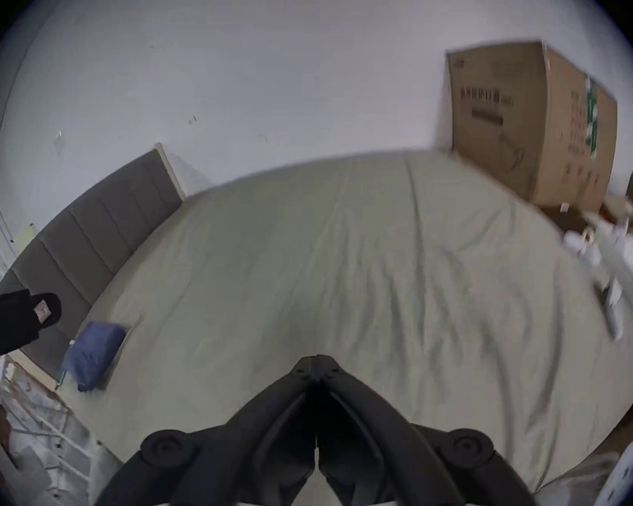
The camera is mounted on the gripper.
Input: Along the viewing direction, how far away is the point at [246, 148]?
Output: Roughly 97.4 centimetres from the viewpoint.
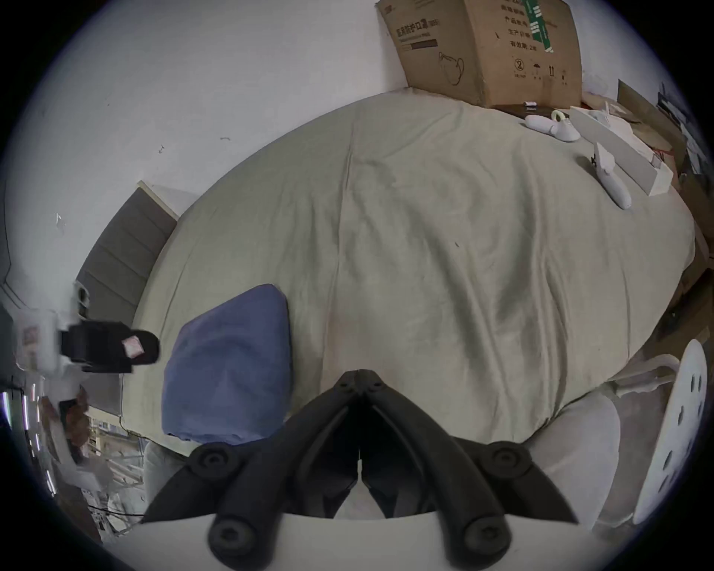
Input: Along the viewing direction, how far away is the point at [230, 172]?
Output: Roughly 83.7 centimetres from the viewpoint.
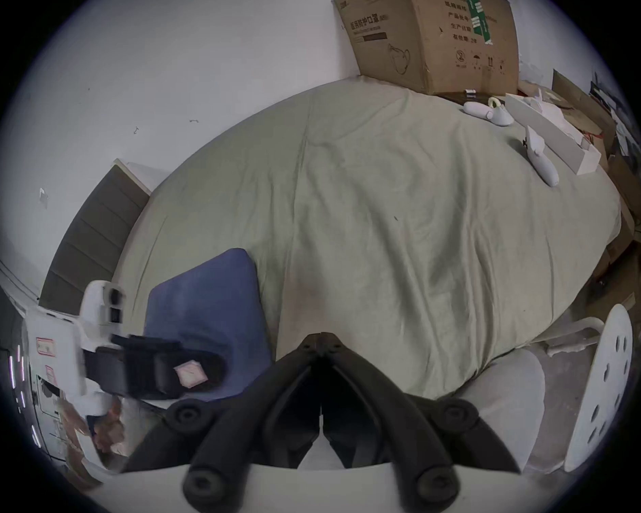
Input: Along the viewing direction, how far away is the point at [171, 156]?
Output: Roughly 83.1 centimetres from the viewpoint.
